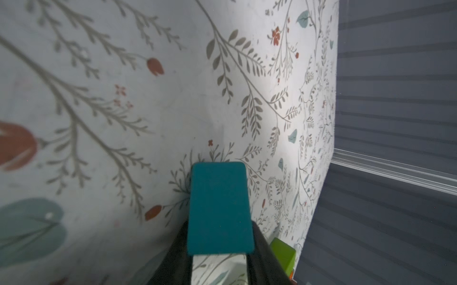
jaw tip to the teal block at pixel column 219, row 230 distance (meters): 0.027
